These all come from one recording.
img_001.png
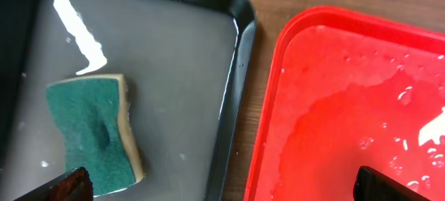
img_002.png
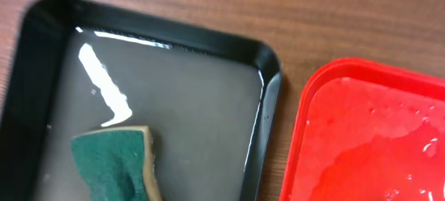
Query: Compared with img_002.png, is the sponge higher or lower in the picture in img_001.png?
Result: higher
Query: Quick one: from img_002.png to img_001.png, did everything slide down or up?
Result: up
